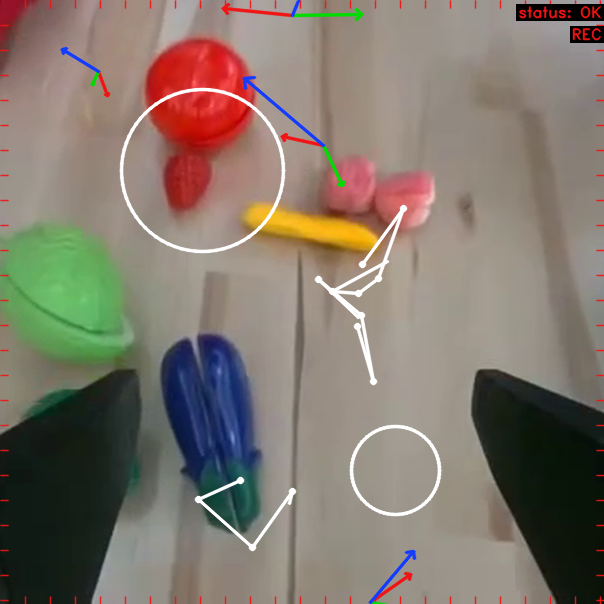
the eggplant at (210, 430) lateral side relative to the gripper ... left
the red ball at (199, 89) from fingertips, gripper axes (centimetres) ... left by 4.4; up by 5.8; forward by 18.1
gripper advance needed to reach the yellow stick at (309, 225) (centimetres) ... 15.6
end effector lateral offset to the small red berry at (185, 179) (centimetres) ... left by 5.1
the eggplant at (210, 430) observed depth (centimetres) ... 19.8
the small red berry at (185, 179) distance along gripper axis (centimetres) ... 16.6
